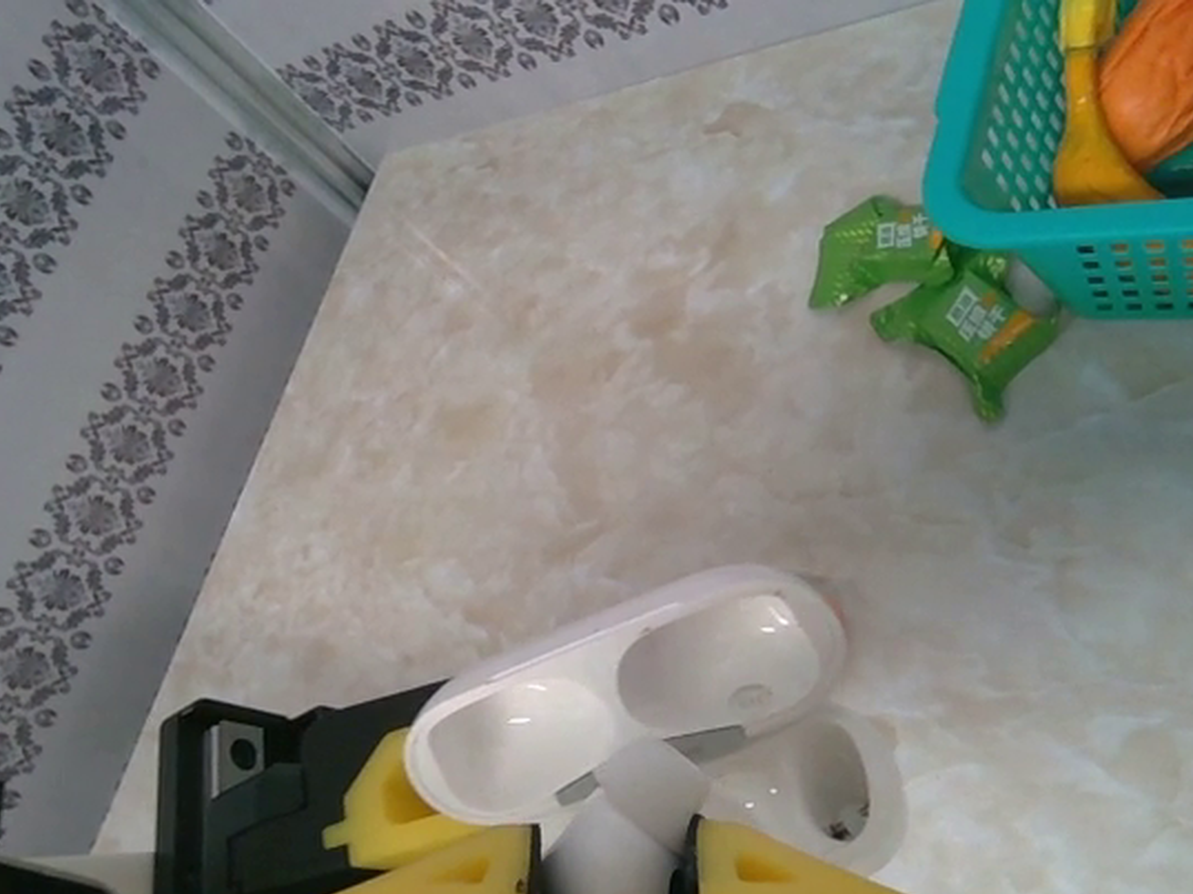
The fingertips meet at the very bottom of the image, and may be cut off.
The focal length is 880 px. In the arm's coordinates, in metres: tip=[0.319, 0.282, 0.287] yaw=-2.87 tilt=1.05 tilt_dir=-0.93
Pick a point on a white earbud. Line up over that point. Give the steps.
White earbud: at (615, 877)
Where the gripper would land: (616, 871)
Error right in the image ≈ 0.004 m
Error up in the image ≈ -0.001 m
Image right, in the arm's axes = (cos(yaw), sin(yaw)) = (cos(-2.87), sin(-2.87)) = (-0.963, -0.268)
Image up, in the arm's axes = (-sin(yaw), cos(yaw)) = (0.268, -0.963)
Move = error right × image right + error up × image up = 0.004 × (-0.963, -0.268) + (-0.001) × (0.268, -0.963) = (-0.004, 0.000) m
Target = tip + move = (0.319, 0.282) + (-0.004, 0.000) = (0.315, 0.282) m
Length of the move = √((-0.004)² + 0.000²) = 0.004 m
Lined up already (within 0.02 m)? 0.004 < 0.02, so yes
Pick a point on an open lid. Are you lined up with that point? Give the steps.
Open lid: at (633, 677)
Where the gripper would land: (616, 871)
Error right in the image ≈ -0.001 m
Error up in the image ≈ 0.025 m
Image right, in the arm's axes = (cos(yaw), sin(yaw)) = (cos(-2.87), sin(-2.87)) = (-0.963, -0.268)
Image up, in the arm's axes = (-sin(yaw), cos(yaw)) = (0.268, -0.963)
Move = error right × image right + error up × image up = -0.001 × (-0.963, -0.268) + 0.025 × (0.268, -0.963) = (0.008, -0.024) m
Target = tip + move = (0.319, 0.282) + (0.008, -0.024) = (0.327, 0.258) m
Length of the move = √(0.008² + (-0.024)²) = 0.025 m
Lined up (within 0.02 m)? 0.025 ≥ 0.02, so no
